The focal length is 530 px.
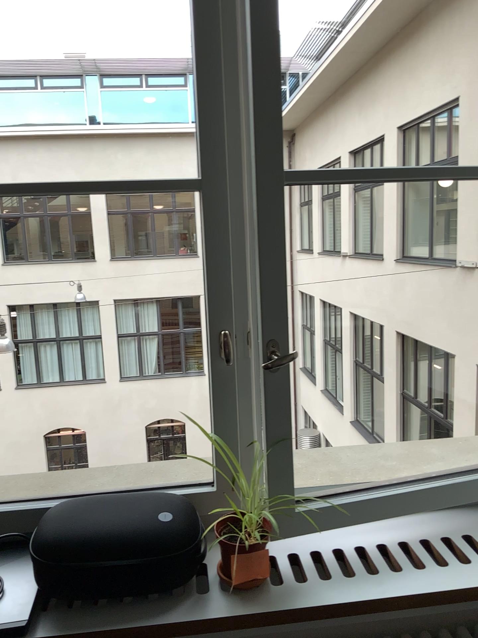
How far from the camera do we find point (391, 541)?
119cm

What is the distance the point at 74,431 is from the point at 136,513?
1.49m

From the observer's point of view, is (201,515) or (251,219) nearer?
(251,219)

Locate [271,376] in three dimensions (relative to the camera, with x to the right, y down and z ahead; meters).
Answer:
(0.07, 0.13, 1.07)

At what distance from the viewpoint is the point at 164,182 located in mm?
1175

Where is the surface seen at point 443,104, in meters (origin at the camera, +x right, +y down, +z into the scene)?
(0.81, -0.82, 2.10)

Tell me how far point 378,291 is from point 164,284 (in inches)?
52.2

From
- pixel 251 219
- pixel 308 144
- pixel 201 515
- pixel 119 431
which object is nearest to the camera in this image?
pixel 251 219

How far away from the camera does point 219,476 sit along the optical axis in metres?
1.19

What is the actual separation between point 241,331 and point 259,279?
0.19 metres

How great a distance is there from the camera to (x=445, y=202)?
2.07m

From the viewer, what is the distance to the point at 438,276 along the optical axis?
211 centimetres

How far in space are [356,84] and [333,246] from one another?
98cm

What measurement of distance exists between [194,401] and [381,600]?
5.73ft

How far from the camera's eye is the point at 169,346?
268cm

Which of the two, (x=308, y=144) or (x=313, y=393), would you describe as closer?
(x=313, y=393)

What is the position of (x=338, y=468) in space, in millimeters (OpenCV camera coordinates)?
(284, 441, 1490)

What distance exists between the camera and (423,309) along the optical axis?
7.33ft

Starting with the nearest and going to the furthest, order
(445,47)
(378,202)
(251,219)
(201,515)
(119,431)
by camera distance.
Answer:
(251,219), (201,515), (445,47), (119,431), (378,202)

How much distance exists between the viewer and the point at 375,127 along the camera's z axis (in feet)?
9.77

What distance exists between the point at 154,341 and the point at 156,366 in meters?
0.13

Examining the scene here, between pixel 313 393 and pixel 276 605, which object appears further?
pixel 313 393

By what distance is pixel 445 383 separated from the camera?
212 cm
